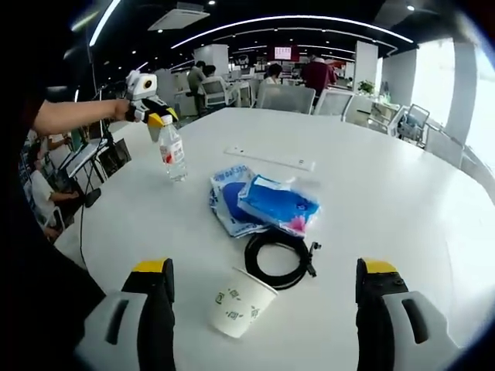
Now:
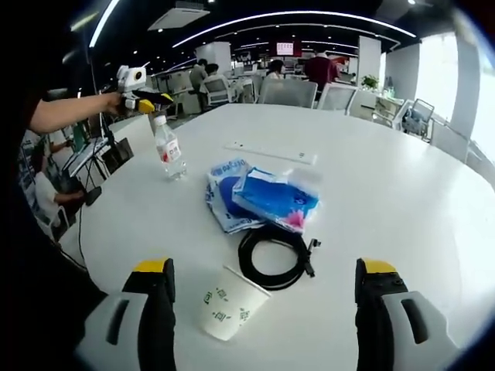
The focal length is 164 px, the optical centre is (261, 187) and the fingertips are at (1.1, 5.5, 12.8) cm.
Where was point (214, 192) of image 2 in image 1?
[218, 197]
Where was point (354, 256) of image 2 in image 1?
[353, 257]
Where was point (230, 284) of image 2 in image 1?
[242, 285]
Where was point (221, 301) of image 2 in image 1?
[233, 301]
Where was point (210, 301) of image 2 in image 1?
[223, 301]
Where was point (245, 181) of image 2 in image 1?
[250, 188]
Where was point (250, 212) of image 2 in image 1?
[255, 217]
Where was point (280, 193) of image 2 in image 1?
[283, 200]
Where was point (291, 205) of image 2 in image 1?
[293, 211]
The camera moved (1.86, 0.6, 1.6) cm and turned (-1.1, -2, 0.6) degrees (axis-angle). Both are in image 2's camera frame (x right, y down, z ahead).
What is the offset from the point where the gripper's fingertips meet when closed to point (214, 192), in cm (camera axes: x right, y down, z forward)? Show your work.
Same point in image 1: (218, 197)
Lens distortion: small
Corrected for the turn = (218, 197) rotated by (1.1, 2, -0.6) degrees = (224, 194)
Parallax in x = 224 - 214 = 10 px
Pixels from centre = 224 - 261 = -37 px
Depth = (focal length * move right - pixels from centre * move ahead) / parallax = (164 * 1.86 - (-37) * 1.6) / 10 = (305.04 - (-59.2)) / 10 = 364.24 / 10 = 36.4 cm
Right of the camera ≈ -10.8 cm
Down from the camera ≈ 1.1 cm
From the fingertips = (right, down, depth) - fingertips = (-10.8, 1.1, 36.4) - (1.1, 5.5, 12.8) = (-11.9, -4.4, 23.6) cm
Between the fingers? no
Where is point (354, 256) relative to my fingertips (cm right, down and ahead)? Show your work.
Same point in image 1: (353, 257)
Lens distortion: too large to triangulate
Depth ≈ 23.1 cm
Right of the camera ≈ 16.0 cm
Down from the camera ≈ 11.9 cm
From the fingertips = (right, down, depth) - fingertips = (16.0, 11.9, 23.1) - (1.1, 5.5, 12.8) = (14.9, 6.4, 10.3) cm
Between the fingers? no
